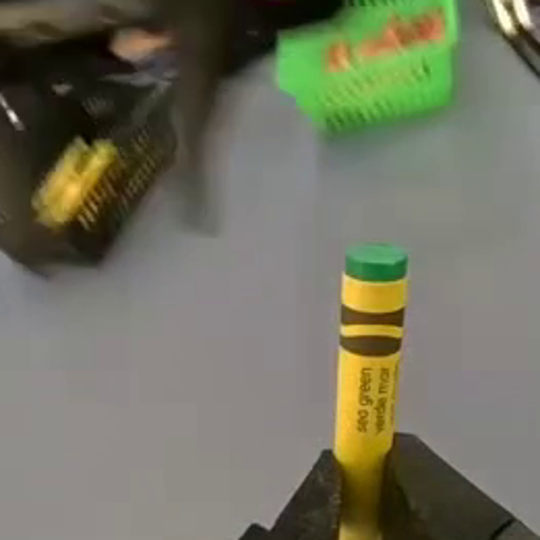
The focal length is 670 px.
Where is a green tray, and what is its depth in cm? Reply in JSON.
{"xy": [390, 87], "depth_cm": 42.7}
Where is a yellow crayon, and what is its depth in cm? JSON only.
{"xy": [375, 286], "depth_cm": 8.7}
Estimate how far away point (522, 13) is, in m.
0.459
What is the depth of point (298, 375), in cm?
36.2
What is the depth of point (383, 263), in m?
0.086
